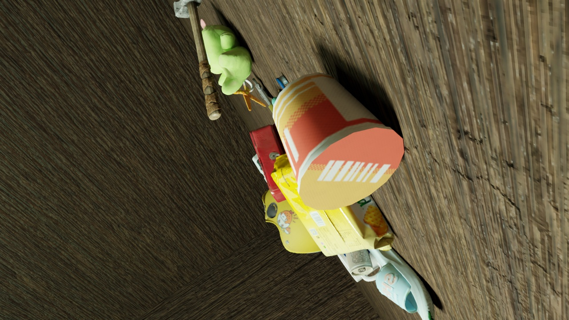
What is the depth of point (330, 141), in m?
0.414
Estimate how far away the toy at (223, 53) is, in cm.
99.0
